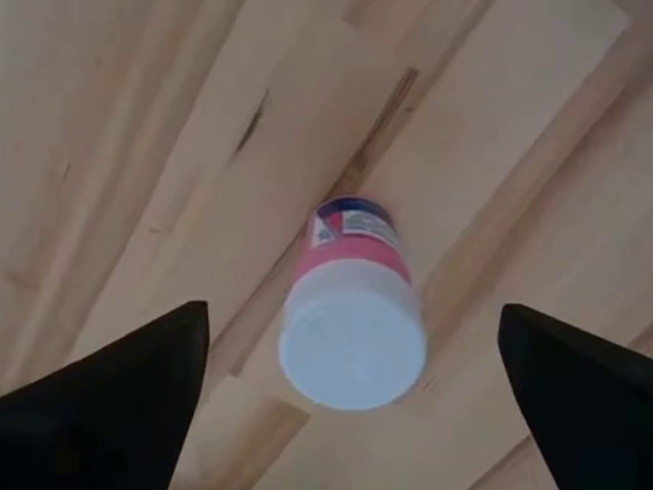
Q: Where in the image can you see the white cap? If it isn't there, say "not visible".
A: (356, 323)
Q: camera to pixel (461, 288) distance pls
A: 0.200 m.
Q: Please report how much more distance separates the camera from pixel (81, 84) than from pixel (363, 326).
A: 0.056 m.
